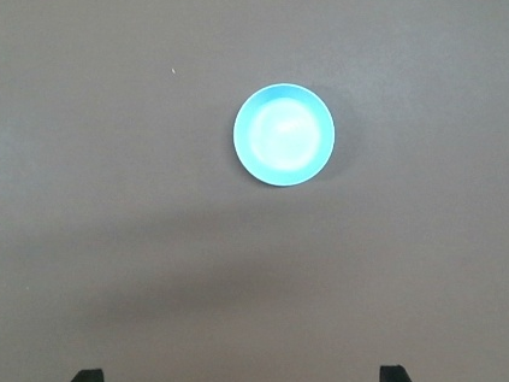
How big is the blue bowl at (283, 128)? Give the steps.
True size: about 12.6 cm
Edge pixels: (283, 83), (283, 186)
Size in pixels = 186 - 83 = 103 px
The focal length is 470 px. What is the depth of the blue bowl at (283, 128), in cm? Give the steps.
Distance = focal length * true size / size in pixels = 470 * 12.6 / 103 = 57.5 cm
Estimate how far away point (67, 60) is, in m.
0.59
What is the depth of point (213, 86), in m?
0.59
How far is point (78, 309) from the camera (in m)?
0.64
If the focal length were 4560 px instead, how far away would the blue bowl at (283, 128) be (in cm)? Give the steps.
Distance = focal length * true size / size in pixels = 4560 * 12.6 / 103 = 557.8 cm
